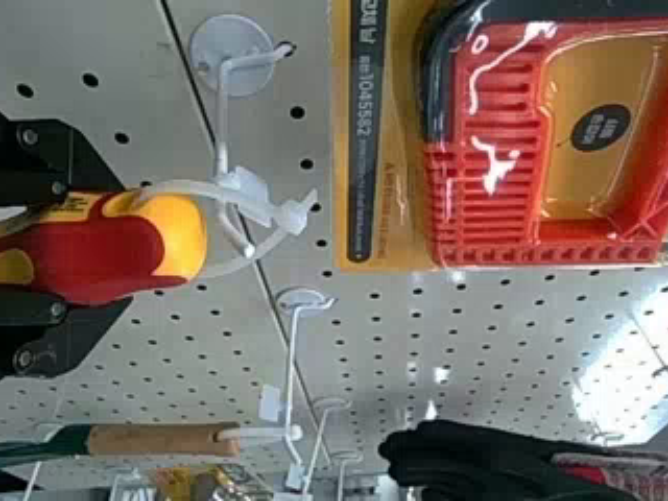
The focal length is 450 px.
So which is further, the point at (x=332, y=90) or the point at (x=209, y=59)? -> The point at (x=209, y=59).
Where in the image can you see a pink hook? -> I don't see a pink hook.
Find the pegboard. Give the pixel, then the depth in millimeters. -> (x=395, y=345), 364 mm
the depth at the point at (x=593, y=42)? -> Around 103 mm.
Can you see the hook? (yes/no) -> Yes.
